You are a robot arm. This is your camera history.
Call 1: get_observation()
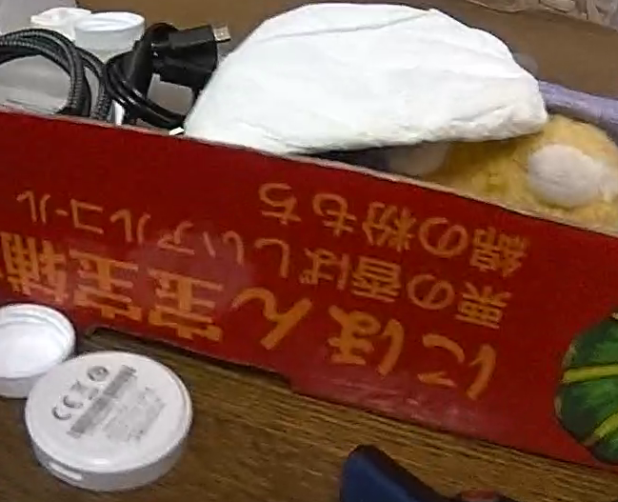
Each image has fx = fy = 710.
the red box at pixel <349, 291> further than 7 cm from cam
Yep
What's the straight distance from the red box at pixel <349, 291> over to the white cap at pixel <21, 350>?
~8.7 cm
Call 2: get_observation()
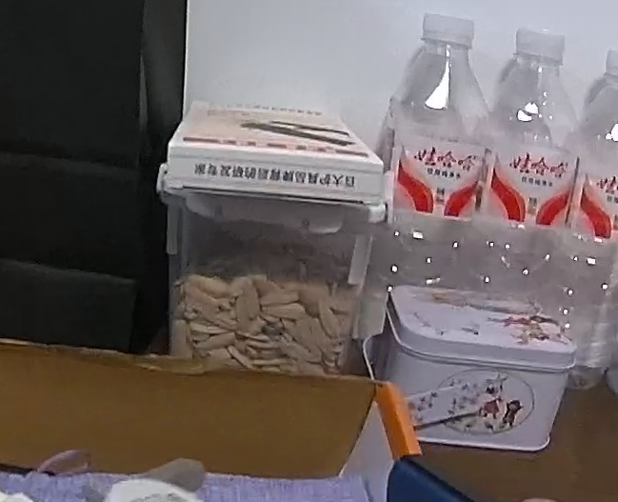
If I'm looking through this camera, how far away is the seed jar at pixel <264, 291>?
~36.2 cm
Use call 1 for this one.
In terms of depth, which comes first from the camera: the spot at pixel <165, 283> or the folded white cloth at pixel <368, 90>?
The spot at pixel <165, 283>
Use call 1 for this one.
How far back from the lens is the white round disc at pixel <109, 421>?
~15.8 cm
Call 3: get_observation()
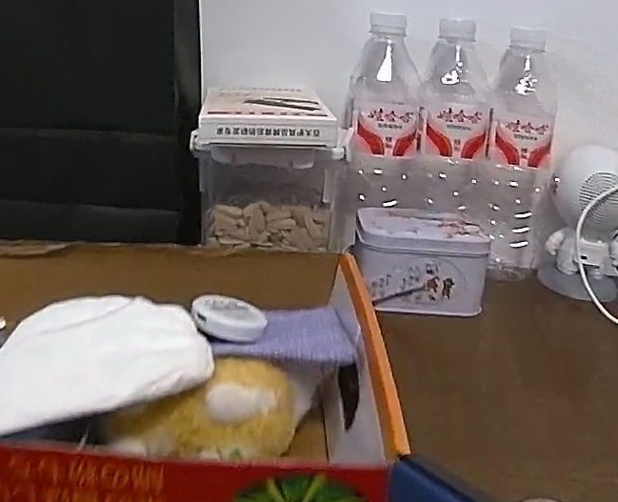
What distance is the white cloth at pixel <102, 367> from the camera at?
~30.0 cm
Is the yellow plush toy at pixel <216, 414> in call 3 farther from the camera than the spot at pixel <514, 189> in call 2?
Nope
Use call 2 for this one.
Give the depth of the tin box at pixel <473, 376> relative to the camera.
~36.3 cm
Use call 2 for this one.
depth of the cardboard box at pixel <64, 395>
~27.2 cm
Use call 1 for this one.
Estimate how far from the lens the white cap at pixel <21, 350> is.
~17.4 cm
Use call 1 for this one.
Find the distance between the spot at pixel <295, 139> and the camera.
~19.3 cm
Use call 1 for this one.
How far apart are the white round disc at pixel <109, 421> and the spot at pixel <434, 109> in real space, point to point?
~12.3 cm
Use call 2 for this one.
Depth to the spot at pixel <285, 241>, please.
~35.0 cm
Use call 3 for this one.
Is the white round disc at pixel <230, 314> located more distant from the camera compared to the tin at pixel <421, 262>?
Nope
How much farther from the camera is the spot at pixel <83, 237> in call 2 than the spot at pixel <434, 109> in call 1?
16.9 cm
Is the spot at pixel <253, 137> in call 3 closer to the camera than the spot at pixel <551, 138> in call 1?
Nope
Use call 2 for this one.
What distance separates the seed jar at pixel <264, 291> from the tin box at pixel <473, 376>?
~11.9 cm
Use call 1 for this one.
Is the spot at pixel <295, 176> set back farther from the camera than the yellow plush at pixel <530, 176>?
Nope
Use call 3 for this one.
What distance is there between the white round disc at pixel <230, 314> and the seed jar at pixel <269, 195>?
~19.0 cm
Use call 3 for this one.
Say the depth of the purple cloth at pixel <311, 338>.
~35.2 cm
